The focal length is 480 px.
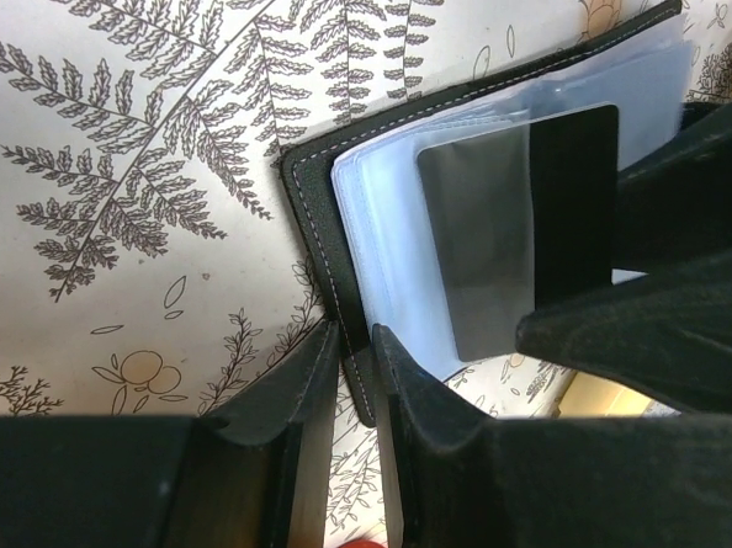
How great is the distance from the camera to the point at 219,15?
0.105 m

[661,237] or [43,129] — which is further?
[661,237]

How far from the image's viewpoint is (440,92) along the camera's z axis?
140 mm

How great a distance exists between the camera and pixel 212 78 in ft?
0.356

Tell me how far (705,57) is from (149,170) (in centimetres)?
22.3

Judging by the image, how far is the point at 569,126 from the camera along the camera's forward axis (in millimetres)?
129

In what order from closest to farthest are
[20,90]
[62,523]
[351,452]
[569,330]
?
1. [62,523]
2. [20,90]
3. [569,330]
4. [351,452]

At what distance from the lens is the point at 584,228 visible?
145 millimetres

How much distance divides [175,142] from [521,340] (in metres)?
0.101

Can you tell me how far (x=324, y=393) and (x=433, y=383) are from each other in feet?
0.074

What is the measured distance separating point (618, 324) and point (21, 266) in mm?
136

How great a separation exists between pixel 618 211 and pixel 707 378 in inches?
2.09

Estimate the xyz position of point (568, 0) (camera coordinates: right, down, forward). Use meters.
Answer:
(0.065, -0.088, 0.154)

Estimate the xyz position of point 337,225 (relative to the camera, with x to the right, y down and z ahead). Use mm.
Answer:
(-8, -13, 134)

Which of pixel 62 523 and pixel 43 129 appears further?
pixel 43 129

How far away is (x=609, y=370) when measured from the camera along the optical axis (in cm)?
12.8

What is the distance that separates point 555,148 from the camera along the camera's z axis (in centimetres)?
13.3

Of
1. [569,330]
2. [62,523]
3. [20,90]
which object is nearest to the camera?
[62,523]

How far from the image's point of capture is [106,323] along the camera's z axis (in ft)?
0.378

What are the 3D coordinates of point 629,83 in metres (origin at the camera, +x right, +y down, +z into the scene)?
(0.092, -0.067, 0.168)

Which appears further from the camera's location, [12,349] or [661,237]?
[661,237]

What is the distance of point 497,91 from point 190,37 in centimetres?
8.8

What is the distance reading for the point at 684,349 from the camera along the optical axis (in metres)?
0.115
